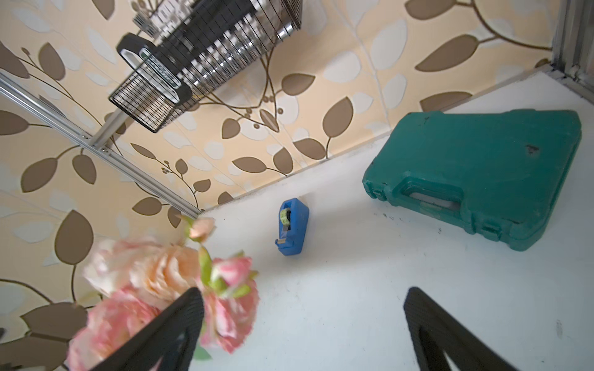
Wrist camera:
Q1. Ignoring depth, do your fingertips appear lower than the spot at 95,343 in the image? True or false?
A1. false

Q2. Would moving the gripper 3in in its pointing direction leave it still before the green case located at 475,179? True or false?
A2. true

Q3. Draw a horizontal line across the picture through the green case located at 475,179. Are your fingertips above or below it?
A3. below

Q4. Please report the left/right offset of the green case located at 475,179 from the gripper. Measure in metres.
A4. right by 0.236m

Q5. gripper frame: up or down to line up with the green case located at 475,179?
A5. down

